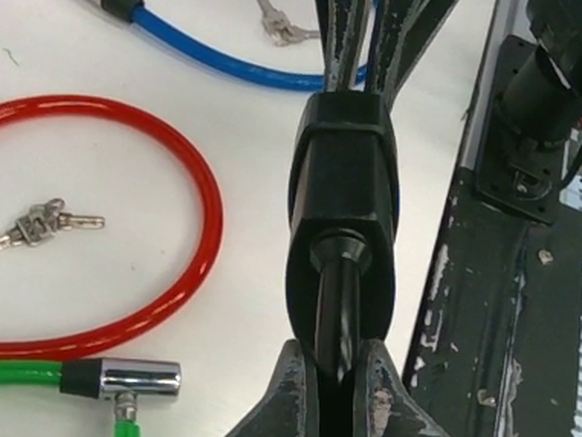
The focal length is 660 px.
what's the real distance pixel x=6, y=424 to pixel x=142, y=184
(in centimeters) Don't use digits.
sixteen centimetres

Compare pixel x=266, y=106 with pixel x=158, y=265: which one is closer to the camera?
pixel x=158, y=265

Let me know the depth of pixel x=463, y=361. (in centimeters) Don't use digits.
forty-one centimetres

